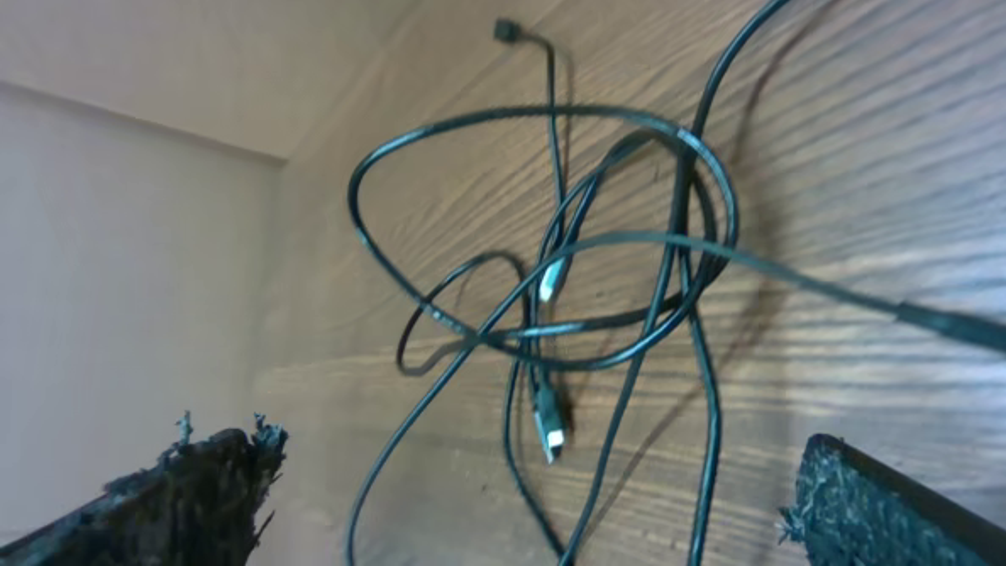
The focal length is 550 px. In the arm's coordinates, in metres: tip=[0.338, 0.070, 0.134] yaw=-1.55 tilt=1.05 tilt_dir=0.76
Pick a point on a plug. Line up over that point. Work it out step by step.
Plug: pixel (547, 412)
Where the gripper would land: (865, 436)
Error right in the picture: about -0.161 m
Error up in the picture: about 0.007 m
Picture right, in the arm's axes = (cos(yaw), sin(yaw)) = (cos(-1.55), sin(-1.55)) = (0.021, -1.000)
Picture up, in the arm's axes = (-sin(yaw), cos(yaw)) = (1.000, 0.021)
Move = error right * picture right + error up * picture up = -0.161 * (0.021, -1.000) + 0.007 * (1.000, 0.021) = (0.004, 0.161) m
New position = tip + move = (0.338, 0.070) + (0.004, 0.161) = (0.342, 0.231) m
Distance to move = sqrt(0.004^2 + 0.161^2) = 0.161 m
Lined up before moving (within 0.02 m)? 0.161 >= 0.02, so no
